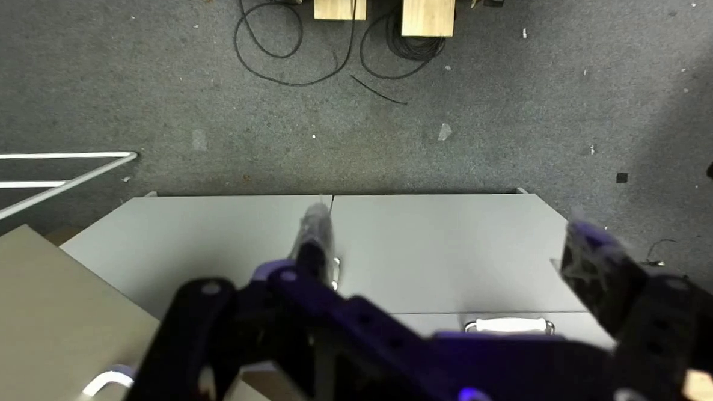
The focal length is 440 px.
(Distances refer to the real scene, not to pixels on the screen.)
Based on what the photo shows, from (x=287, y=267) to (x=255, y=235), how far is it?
3.425 feet

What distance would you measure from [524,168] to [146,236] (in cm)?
123.4

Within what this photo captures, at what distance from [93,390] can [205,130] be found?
129.9cm

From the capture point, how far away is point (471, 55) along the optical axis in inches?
57.14

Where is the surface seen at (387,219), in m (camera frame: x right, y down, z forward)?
(0.087, 0.054, 1.246)

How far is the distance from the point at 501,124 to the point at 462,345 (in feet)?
5.04

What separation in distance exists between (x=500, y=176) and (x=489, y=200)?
182mm

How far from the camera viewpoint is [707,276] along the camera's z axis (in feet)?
5.60

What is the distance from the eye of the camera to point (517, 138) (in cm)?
153.9

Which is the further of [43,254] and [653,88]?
[653,88]

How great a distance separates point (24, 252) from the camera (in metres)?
0.34

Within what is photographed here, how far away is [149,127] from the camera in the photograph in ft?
4.91

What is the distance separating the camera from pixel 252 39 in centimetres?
141.9

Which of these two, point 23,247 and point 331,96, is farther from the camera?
point 331,96

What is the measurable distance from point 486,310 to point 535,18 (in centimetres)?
106.3

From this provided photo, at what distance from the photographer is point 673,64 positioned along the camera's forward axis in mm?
1465

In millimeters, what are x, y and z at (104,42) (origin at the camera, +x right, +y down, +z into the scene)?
(-811, -508, 1417)

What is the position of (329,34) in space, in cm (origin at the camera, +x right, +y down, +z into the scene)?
(-8.7, -53.6, 142.1)

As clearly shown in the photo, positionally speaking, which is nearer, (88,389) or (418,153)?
(88,389)

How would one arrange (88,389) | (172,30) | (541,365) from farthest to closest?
(172,30) → (88,389) → (541,365)

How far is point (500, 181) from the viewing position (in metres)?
1.59

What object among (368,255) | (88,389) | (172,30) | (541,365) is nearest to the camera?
(541,365)

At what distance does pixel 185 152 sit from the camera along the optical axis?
152.3 centimetres
